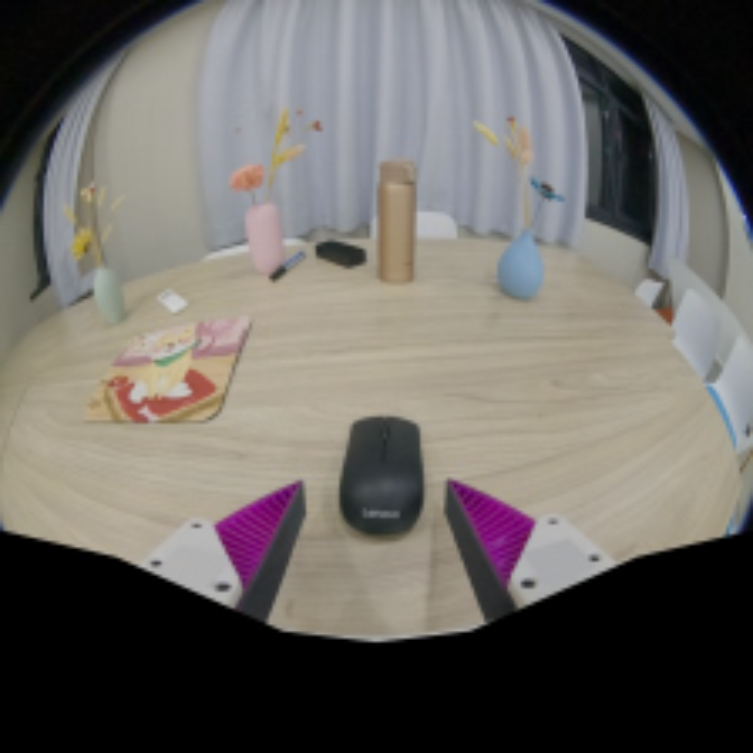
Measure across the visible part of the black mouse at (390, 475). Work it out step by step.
Actual size ≈ 5.2 cm
Opposite edges: (344, 475), (421, 475)
Size in pixels = 421 - 344 = 77 px
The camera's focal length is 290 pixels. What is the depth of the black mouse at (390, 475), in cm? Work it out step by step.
Distance = focal length · actual size / size in pixels = 290 · 5.2 / 77 = 19.6 cm
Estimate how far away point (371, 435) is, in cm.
22.0
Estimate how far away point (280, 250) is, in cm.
52.6
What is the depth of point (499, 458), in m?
0.233
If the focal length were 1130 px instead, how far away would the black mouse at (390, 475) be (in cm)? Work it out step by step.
Distance = focal length · actual size / size in pixels = 1130 · 5.2 / 77 = 76.3 cm
